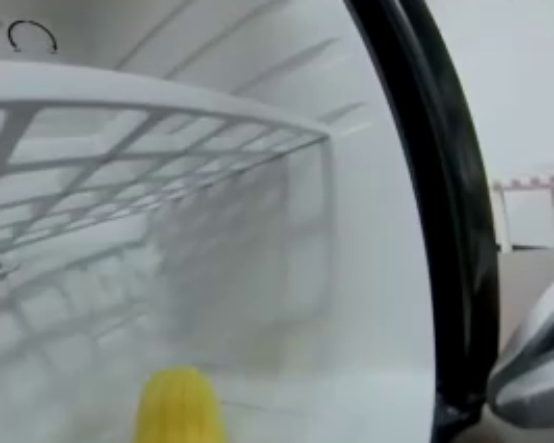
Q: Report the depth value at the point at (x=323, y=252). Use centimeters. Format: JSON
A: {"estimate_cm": 21.9}
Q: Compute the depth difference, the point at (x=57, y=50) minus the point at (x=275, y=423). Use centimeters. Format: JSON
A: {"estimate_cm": 5.1}
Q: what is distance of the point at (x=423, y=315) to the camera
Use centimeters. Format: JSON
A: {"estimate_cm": 20.4}
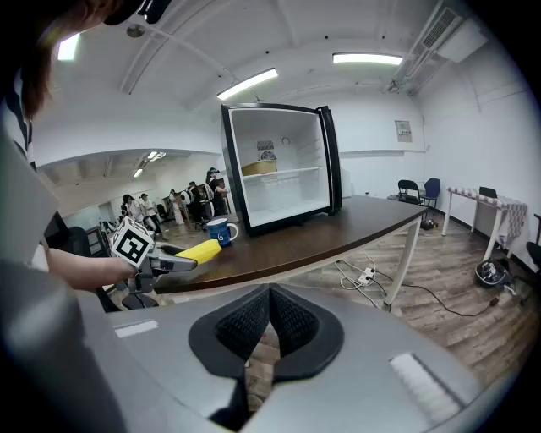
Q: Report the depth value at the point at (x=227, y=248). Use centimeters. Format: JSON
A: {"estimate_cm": 43.4}
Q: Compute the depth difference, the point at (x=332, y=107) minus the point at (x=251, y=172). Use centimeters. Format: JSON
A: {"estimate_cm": 202.5}
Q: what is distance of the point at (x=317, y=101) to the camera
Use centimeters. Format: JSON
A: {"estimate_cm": 258.3}
